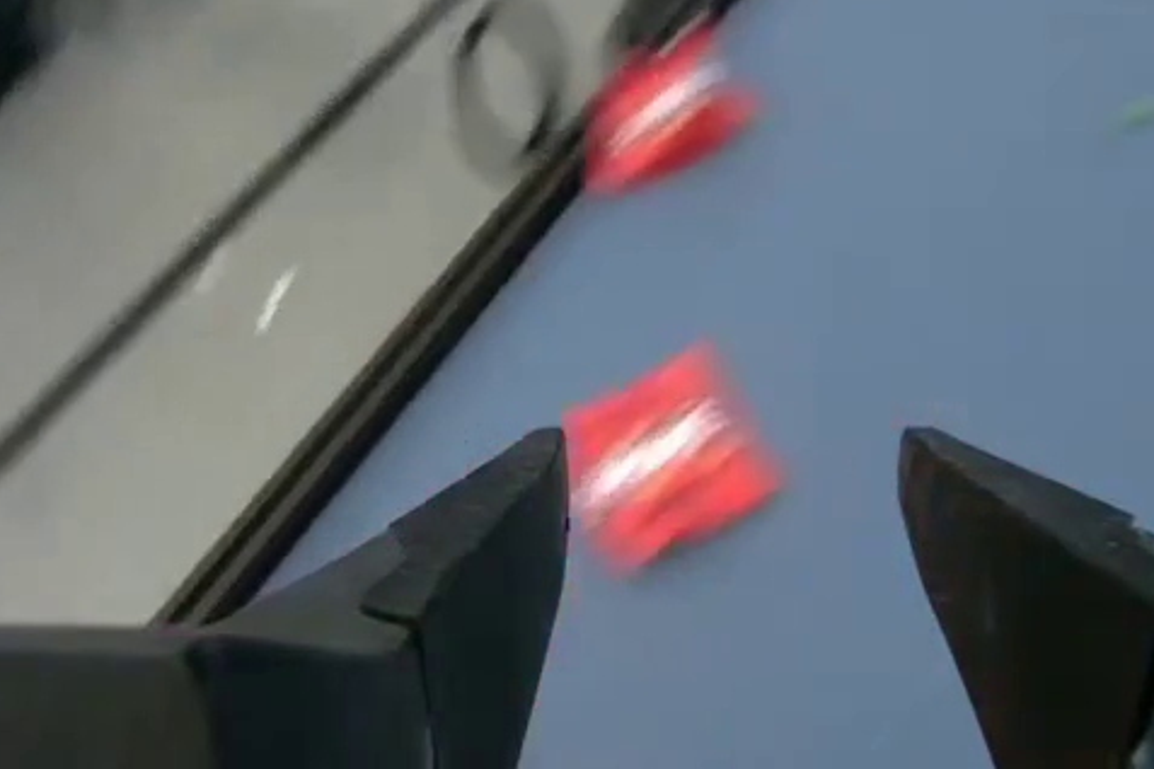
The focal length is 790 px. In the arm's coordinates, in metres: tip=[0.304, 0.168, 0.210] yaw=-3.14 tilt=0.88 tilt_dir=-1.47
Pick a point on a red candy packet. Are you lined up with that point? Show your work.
Red candy packet: pixel (671, 467)
Spot straight below the gripper: (759, 675)
Gap right in the image ≈ -0.032 m
Gap up in the image ≈ 0.078 m
Image right, in the arm's axes = (cos(yaw), sin(yaw)) = (cos(-3.14), sin(-3.14)) = (-1.000, -0.002)
Image up, in the arm's axes = (-sin(yaw), cos(yaw)) = (0.002, -1.000)
Move = gap right × image right + gap up × image up = -0.032 × (-1.000, -0.002) + 0.078 × (0.002, -1.000) = (0.032, -0.078) m
New position = tip + move = (0.304, 0.168) + (0.032, -0.078) = (0.336, 0.090) m
Distance to move = √(0.032² + (-0.078)²) = 0.084 m
Lined up (within 0.02 m)? 0.084 ≥ 0.02, so no
